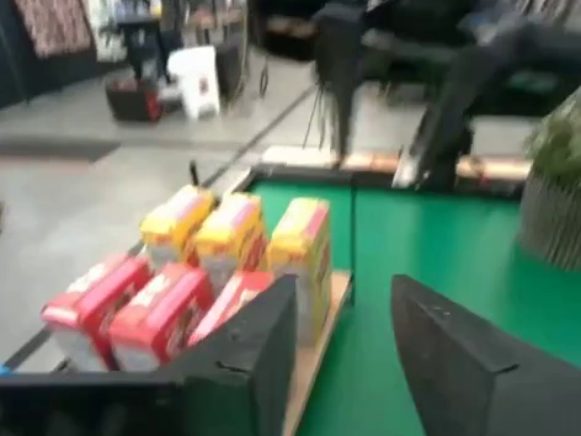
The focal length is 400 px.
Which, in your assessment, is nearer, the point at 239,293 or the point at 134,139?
the point at 239,293

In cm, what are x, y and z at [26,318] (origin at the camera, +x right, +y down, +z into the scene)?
(-122.3, 46.6, 188.7)

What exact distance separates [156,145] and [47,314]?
11.819ft

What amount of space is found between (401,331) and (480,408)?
0.113ft

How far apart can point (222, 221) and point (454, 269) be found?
13.51 inches

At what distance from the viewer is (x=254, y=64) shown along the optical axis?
5.580 meters

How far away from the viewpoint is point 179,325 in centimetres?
29.0

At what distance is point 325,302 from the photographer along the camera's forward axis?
41.2 centimetres

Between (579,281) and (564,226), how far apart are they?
0.076 metres

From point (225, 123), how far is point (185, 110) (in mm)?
549

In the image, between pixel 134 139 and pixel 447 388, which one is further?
pixel 134 139

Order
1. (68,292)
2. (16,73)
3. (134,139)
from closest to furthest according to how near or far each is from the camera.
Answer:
(68,292) < (134,139) < (16,73)

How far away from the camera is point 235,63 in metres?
4.502

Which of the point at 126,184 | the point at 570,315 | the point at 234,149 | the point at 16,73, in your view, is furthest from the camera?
the point at 16,73

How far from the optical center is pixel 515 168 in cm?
75.2

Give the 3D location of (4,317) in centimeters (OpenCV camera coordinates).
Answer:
(-133.5, 46.3, 190.3)

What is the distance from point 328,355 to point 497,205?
0.426 m

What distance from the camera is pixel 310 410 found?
0.384 metres

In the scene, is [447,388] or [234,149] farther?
[234,149]

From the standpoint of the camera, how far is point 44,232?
2.539 meters

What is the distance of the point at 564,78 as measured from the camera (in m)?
0.205

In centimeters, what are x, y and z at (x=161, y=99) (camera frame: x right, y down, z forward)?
(-131.7, -122.2, 416.5)

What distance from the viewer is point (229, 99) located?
4.544 m
